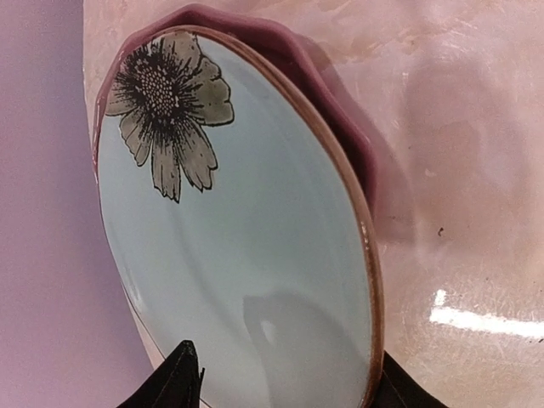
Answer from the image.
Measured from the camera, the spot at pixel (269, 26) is 0.115 m away.
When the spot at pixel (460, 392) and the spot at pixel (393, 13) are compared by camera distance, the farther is the spot at pixel (460, 392).
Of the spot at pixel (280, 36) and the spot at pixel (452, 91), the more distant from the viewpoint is the spot at pixel (280, 36).
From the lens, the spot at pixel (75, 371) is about 0.266 m away.
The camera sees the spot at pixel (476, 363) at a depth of 0.107 m.
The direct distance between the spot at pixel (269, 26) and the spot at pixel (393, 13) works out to 0.053 m.
